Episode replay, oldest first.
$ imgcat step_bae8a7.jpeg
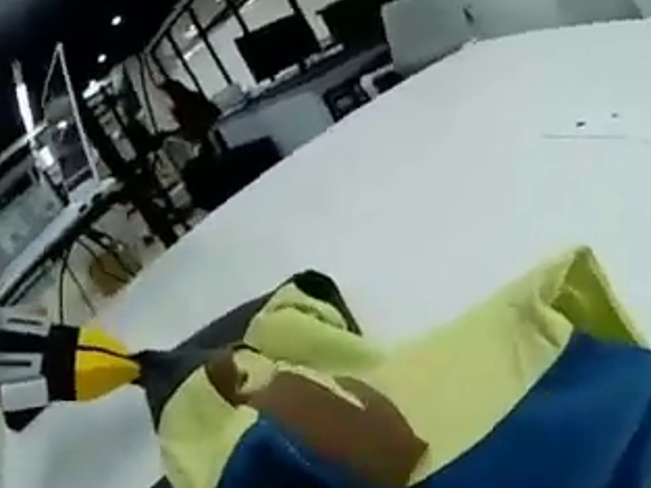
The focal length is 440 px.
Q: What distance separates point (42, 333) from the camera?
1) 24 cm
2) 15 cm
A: 1
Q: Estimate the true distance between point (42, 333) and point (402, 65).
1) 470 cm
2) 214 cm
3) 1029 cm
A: 2
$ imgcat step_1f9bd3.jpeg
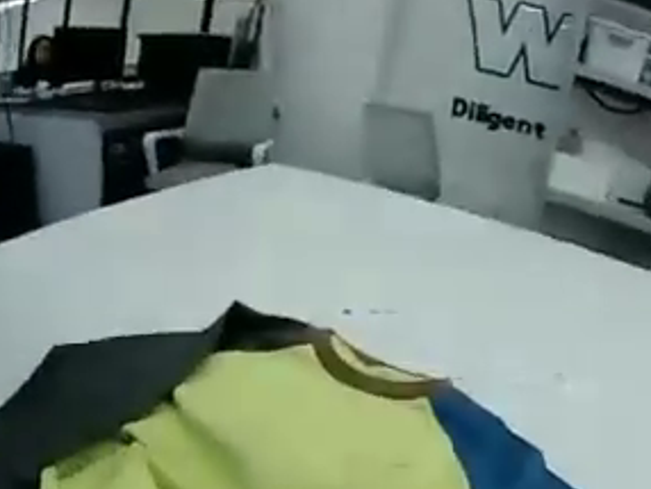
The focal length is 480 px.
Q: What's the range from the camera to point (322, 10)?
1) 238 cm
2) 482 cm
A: 1
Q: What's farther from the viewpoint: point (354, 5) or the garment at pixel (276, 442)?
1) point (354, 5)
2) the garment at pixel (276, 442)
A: 1
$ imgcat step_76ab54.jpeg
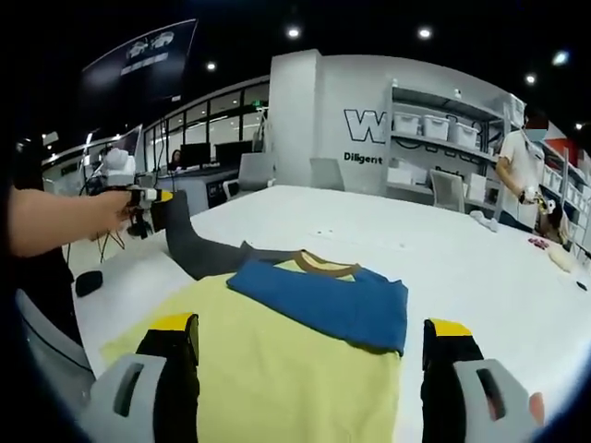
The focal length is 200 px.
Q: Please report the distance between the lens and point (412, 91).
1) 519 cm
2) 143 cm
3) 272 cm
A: 2
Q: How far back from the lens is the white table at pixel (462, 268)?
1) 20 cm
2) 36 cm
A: 2
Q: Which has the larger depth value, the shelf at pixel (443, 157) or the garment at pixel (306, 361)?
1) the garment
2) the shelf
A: 2
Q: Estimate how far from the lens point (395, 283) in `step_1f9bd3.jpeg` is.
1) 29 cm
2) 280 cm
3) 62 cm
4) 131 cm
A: 3
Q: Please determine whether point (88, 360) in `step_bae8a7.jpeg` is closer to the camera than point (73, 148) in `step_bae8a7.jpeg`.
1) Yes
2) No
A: 1
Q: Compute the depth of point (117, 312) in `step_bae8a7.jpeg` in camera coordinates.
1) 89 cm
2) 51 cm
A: 2
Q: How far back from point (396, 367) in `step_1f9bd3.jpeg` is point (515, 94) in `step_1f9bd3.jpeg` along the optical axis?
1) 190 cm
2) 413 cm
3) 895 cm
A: 1
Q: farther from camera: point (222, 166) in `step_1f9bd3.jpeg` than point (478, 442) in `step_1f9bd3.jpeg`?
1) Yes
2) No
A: 1
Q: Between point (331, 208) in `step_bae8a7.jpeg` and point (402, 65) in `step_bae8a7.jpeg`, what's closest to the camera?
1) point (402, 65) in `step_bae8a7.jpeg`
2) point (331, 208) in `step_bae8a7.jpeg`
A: 2
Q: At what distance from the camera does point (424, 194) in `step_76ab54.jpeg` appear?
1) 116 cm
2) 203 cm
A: 2
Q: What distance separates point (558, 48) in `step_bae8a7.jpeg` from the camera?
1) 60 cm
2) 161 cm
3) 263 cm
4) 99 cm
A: 1
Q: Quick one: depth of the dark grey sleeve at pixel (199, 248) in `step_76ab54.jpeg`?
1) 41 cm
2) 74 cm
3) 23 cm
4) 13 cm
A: 1
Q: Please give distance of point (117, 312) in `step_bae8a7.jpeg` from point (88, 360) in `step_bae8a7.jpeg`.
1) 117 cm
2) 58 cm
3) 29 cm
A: 3
